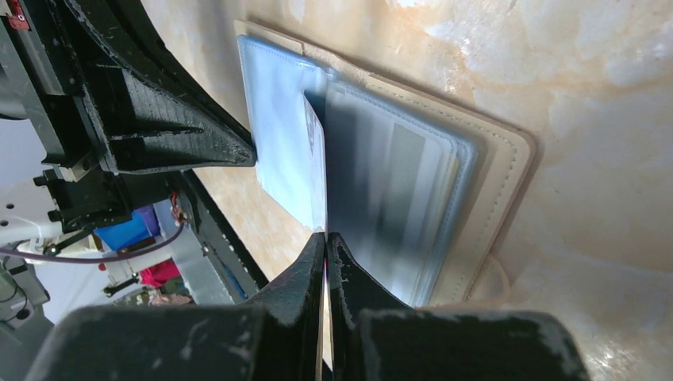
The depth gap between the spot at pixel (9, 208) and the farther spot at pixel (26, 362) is 15.3 inches.
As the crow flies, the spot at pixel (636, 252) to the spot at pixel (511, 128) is 1.6 inches.
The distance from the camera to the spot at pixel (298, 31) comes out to 5.9 inches.
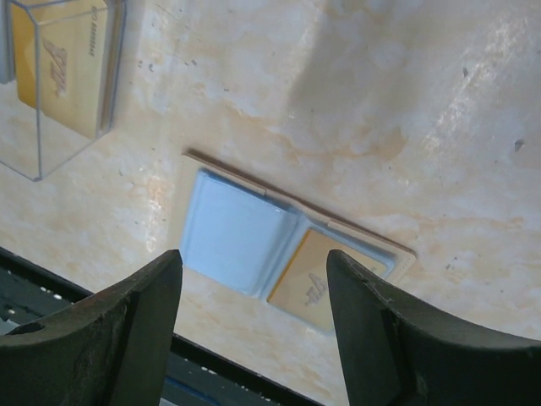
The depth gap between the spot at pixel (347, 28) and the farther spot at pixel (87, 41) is 1.3 inches.
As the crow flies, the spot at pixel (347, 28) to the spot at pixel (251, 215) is 4.8 inches.
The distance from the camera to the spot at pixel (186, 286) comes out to 12.5 inches.
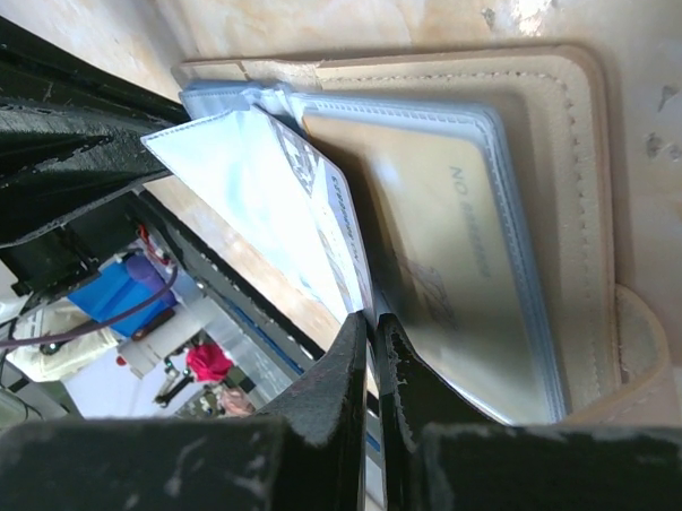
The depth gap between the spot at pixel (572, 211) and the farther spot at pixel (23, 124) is 2.9 inches.
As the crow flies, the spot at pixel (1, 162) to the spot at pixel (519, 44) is 6.2 inches.
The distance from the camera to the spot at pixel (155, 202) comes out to 18.0 inches.
